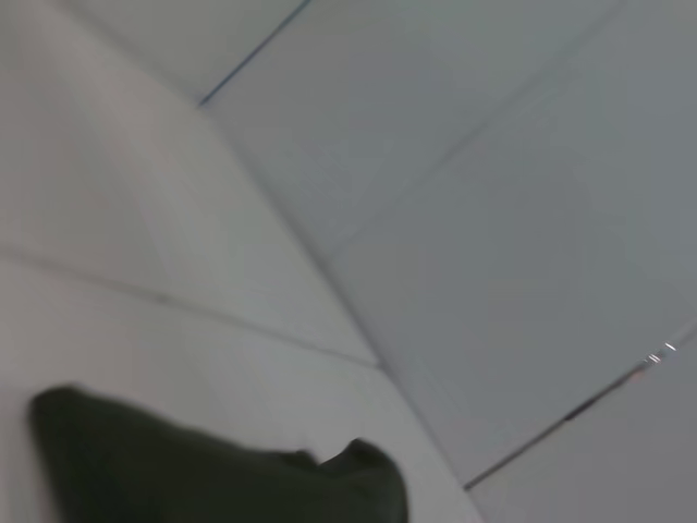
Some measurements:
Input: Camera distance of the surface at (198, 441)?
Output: roughly 41.4 centimeters
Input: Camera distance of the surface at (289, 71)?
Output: roughly 108.9 centimeters
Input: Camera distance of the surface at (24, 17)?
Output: roughly 75.4 centimeters
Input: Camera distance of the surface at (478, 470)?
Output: roughly 83.5 centimeters
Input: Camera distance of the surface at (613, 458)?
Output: roughly 77.5 centimeters
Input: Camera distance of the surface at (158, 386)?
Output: roughly 42.5 centimeters
